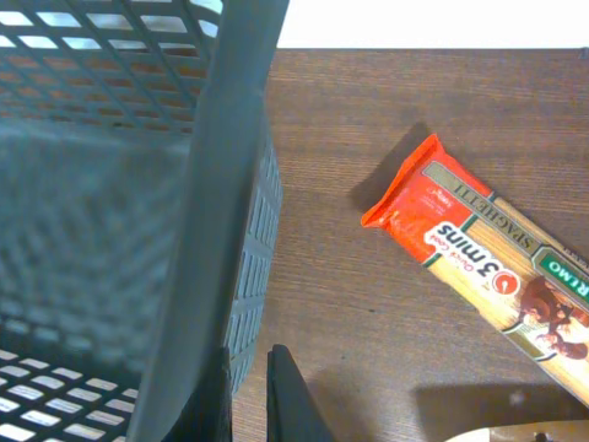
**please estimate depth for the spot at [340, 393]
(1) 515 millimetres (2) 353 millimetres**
(2)

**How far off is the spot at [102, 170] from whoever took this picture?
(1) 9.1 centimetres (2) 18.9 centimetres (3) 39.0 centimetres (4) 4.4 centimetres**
(3)

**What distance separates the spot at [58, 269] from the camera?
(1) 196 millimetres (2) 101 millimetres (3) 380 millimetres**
(3)

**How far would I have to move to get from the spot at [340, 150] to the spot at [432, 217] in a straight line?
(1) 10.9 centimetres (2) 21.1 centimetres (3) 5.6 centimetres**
(1)

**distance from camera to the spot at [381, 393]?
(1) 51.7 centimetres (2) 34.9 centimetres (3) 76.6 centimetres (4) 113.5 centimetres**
(2)

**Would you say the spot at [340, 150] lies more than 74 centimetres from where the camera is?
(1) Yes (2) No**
(2)

